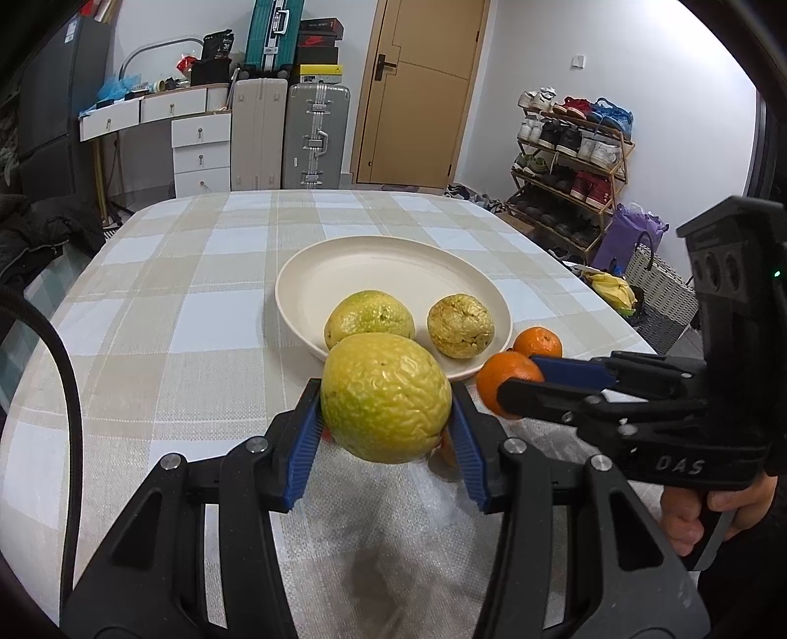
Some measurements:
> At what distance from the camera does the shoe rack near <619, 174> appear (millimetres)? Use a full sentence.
In camera coordinates, the shoe rack near <619, 174> has a depth of 1247 millimetres.
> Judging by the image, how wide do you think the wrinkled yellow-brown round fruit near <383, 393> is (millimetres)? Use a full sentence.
The physical width of the wrinkled yellow-brown round fruit near <383, 393> comes out to 47 millimetres.
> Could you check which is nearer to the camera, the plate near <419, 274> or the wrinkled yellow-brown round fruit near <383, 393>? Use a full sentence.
Between the plate near <419, 274> and the wrinkled yellow-brown round fruit near <383, 393>, the one that comes first in depth is the wrinkled yellow-brown round fruit.
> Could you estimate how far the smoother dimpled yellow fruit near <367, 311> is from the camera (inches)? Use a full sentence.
Relative to the camera, the smoother dimpled yellow fruit near <367, 311> sits at a depth of 8.0 inches.
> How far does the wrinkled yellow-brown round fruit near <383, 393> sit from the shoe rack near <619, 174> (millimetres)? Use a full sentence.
The distance of the shoe rack near <619, 174> from the wrinkled yellow-brown round fruit near <383, 393> is about 1968 millimetres.
